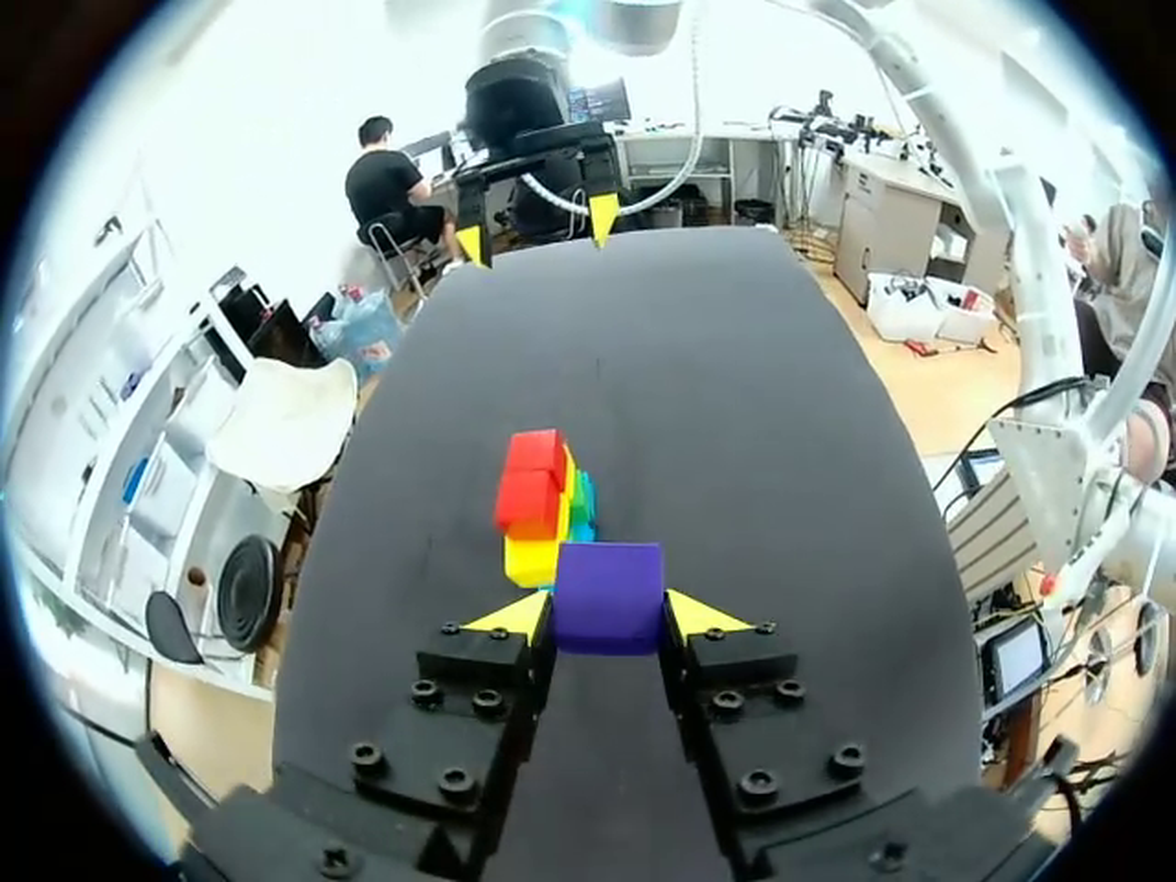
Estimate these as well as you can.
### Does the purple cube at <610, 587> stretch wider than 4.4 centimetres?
no

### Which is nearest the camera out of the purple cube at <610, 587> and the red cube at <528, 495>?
The purple cube, I think.

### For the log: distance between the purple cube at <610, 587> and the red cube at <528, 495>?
The distance is about 12.1 centimetres.

